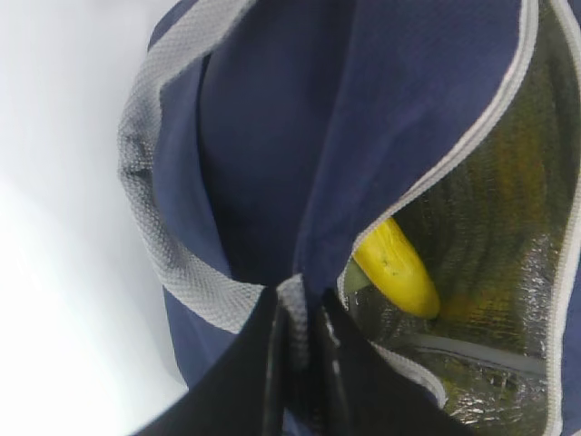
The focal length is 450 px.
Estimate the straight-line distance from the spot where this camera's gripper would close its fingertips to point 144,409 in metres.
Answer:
0.198

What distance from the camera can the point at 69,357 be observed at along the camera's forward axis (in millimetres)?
255

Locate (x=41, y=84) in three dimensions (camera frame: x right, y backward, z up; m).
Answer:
(-0.144, -0.261, 0.069)

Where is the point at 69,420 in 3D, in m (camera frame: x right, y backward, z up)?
(-0.124, -0.252, -0.121)

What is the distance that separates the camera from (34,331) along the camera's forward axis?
0.248 metres

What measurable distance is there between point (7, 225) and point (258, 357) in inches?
8.73

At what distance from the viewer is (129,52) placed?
0.940 ft

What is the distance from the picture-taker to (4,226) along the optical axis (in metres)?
0.246

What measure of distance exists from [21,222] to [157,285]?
0.084 meters

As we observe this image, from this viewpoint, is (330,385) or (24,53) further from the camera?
(24,53)

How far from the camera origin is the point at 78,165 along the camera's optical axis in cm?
26.6

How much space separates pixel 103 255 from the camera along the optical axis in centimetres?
26.9

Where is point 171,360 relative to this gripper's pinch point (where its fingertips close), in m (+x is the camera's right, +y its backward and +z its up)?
(-0.078, -0.162, -0.063)

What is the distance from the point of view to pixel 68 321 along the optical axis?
0.842 ft

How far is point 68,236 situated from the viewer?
0.261 metres

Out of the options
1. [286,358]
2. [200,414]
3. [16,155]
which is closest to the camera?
[200,414]

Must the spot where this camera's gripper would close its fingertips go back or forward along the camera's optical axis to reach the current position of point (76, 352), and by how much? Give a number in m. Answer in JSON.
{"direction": "forward", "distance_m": 0.137}

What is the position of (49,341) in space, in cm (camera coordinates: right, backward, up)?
(-13.4, -25.1, -7.7)

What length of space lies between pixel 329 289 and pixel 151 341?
202mm

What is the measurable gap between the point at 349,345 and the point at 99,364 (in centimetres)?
22.4

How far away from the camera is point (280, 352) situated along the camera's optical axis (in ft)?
0.289

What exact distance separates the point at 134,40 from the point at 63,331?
183 millimetres

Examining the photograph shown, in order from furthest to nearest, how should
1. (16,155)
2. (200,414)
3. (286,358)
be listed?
(16,155), (286,358), (200,414)

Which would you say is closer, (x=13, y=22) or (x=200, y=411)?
(x=200, y=411)

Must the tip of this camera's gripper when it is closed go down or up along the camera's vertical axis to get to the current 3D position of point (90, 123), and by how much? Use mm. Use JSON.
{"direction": "up", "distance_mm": 83}
